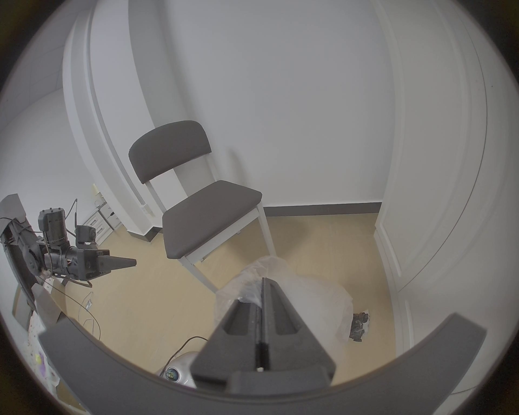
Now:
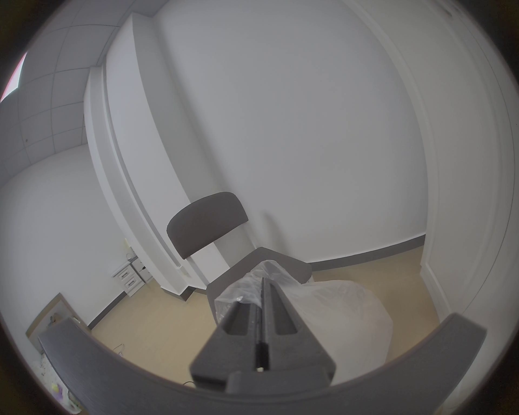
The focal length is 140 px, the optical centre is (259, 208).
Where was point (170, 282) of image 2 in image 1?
[135, 222]
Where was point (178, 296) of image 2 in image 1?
[143, 237]
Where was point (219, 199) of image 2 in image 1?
[185, 127]
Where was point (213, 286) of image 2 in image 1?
[170, 214]
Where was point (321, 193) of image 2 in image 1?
[287, 136]
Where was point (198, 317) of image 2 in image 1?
[159, 255]
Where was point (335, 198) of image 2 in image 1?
[299, 143]
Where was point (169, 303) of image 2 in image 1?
[135, 247]
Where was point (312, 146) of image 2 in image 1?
[285, 88]
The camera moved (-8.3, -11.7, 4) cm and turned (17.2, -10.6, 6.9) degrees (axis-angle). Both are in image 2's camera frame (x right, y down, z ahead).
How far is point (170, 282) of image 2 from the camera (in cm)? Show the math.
Match in image 1: (135, 222)
Lens distortion: too large to triangulate
Depth ≈ 110.3 cm
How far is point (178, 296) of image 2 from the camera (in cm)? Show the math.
Match in image 1: (143, 237)
Lens distortion: too large to triangulate
Depth ≈ 116.0 cm
